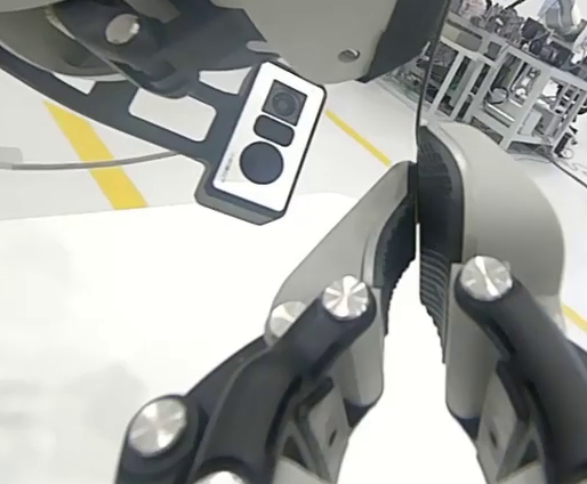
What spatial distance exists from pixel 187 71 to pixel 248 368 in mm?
81

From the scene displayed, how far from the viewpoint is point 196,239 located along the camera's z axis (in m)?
0.507

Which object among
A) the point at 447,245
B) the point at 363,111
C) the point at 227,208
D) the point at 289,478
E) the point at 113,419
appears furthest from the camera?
the point at 363,111

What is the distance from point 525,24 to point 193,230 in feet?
12.744

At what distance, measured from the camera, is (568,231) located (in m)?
2.900

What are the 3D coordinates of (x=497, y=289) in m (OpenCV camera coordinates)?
(0.034, 0.008, 0.080)

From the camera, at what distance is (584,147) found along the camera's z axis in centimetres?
475.7

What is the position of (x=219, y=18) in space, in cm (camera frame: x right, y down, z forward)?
(-1.7, -5.3, 11.9)

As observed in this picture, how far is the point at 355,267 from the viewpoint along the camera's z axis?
9.5 cm

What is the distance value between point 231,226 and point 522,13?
4.183 m

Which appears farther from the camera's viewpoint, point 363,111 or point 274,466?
point 363,111

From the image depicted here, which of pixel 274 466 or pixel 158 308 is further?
pixel 158 308

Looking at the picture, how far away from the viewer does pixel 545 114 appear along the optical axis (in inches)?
150.29

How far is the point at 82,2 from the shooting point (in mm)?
127

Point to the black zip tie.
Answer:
[419,104]

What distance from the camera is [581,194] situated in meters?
3.642

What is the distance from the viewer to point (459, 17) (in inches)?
144.68

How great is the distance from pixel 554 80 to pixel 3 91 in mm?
3565
